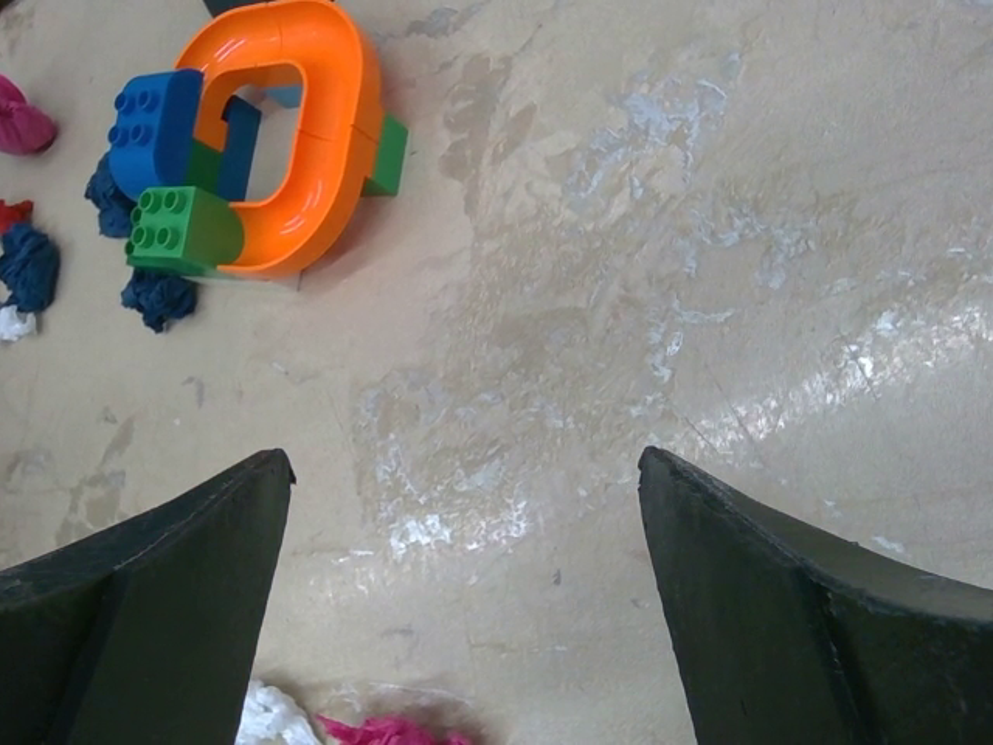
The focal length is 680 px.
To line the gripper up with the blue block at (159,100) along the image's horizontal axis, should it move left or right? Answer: left
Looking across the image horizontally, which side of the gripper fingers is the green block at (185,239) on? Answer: left
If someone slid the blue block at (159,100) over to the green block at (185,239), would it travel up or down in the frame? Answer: down
